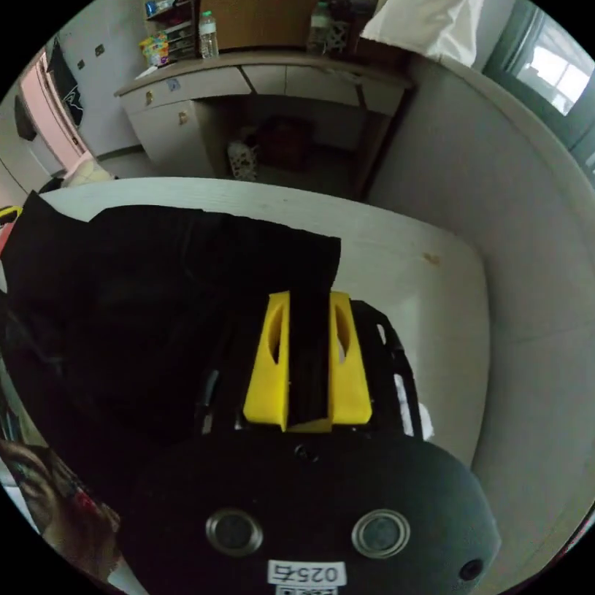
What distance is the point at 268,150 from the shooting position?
1.198 meters

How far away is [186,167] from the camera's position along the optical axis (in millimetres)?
1057

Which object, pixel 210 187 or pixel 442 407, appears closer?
pixel 442 407

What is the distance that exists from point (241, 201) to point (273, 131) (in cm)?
141.1

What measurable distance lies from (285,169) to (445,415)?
159.6 cm

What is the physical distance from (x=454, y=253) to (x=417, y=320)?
0.376 feet

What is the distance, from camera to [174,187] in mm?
226

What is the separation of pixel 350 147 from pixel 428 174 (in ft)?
3.856

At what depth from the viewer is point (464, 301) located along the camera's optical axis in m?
0.196

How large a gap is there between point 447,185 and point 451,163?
0.187ft

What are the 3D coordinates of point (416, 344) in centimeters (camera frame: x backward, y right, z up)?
(-18.0, 11.8, -4.8)

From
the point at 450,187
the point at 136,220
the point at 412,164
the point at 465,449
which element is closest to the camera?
the point at 465,449

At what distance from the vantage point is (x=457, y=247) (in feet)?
0.708

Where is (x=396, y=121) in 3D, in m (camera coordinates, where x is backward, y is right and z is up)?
(-0.628, 0.413, 0.767)

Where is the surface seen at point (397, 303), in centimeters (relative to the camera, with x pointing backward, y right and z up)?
(-19.2, 10.1, -0.6)

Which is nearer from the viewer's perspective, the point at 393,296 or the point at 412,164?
the point at 393,296

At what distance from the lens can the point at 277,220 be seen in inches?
8.39

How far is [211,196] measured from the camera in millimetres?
221

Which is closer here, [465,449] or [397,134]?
[465,449]

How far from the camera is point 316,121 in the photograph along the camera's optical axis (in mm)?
1141

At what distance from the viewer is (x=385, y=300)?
0.192 metres

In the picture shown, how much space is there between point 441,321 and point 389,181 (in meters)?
0.828

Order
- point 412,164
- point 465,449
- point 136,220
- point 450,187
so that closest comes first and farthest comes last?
point 465,449
point 136,220
point 450,187
point 412,164
